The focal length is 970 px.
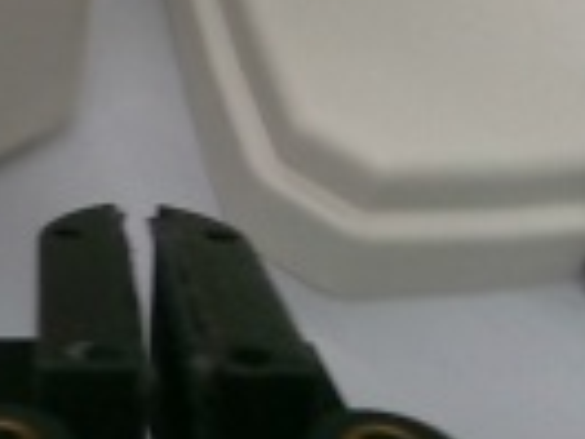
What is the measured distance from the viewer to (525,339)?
0.591 feet

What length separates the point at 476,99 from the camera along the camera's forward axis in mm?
169

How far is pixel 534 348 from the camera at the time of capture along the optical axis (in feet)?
0.59

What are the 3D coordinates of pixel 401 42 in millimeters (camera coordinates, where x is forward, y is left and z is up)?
(173, -17, 30)

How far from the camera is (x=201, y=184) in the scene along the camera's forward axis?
0.603ft

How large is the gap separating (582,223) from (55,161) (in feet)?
0.30

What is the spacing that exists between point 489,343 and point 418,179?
35 mm

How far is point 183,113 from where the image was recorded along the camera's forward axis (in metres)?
0.19

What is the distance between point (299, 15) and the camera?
0.17 meters

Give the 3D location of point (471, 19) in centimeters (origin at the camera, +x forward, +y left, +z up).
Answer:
(17.9, -2.9, 3.5)

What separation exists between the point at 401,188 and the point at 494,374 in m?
0.04

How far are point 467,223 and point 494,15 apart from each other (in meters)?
0.04

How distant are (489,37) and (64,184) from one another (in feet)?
0.26

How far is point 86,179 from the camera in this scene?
17.9cm

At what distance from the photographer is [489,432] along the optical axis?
169 millimetres

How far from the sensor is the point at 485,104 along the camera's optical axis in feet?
0.55

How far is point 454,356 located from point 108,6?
0.10m

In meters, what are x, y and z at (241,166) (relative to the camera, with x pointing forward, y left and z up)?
(0.169, 0.009, 0.009)
